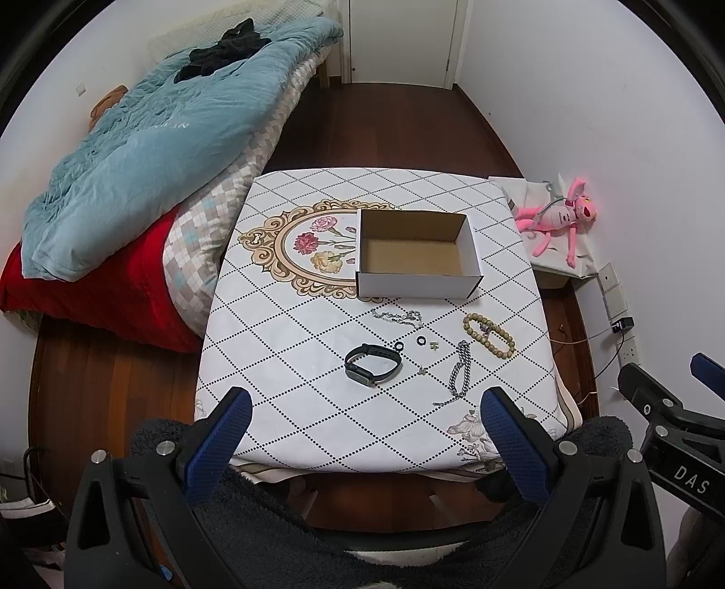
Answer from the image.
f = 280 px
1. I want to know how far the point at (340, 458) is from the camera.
326 millimeters
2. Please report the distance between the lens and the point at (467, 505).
629 millimeters
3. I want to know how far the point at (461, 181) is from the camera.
551 millimeters
